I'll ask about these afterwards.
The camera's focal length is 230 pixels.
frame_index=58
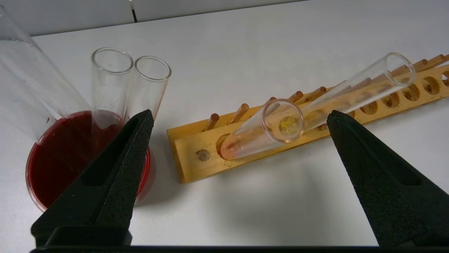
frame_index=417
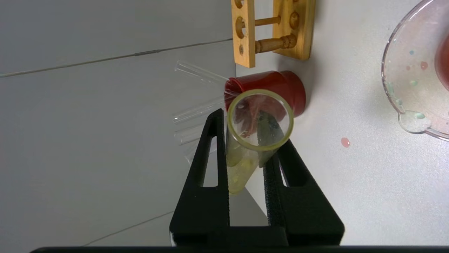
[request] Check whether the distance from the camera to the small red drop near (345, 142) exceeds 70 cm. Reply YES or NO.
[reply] NO
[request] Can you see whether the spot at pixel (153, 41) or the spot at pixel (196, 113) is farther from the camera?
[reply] The spot at pixel (196, 113)
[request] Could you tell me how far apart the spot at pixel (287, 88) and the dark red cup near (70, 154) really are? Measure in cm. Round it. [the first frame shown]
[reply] Approx. 26 cm
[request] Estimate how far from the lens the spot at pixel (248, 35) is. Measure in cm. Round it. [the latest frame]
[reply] Approx. 23 cm
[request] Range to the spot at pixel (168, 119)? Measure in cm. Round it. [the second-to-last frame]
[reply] Approx. 27 cm
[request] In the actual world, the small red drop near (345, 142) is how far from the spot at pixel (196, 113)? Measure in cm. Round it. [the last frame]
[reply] Approx. 32 cm
